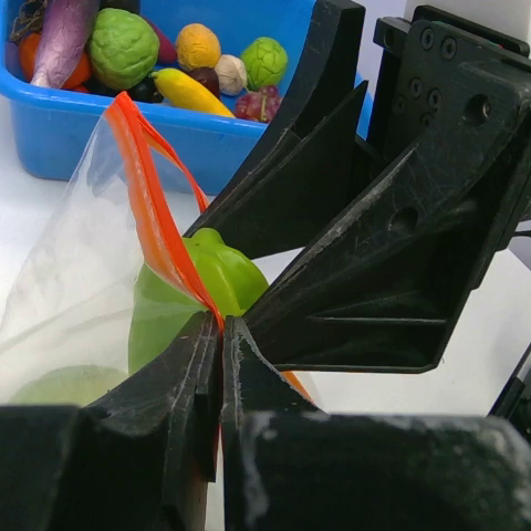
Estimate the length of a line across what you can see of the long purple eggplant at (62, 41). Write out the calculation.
Real size: about 3.5 cm
Edges: (41, 37), (83, 46)
Size in pixels = sqrt((83 - 41)^2 + (46 - 37)^2) = 43 px
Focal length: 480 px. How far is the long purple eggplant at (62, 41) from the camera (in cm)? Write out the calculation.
Depth = focal length * real size / size in pixels = 480 * 3.5 / 43 = 39.1 cm
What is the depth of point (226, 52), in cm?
66.3
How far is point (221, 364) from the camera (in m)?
0.109
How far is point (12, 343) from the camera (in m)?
0.360
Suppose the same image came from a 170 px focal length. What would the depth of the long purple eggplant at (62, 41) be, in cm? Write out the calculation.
Depth = focal length * real size / size in pixels = 170 * 3.5 / 43 = 13.8 cm
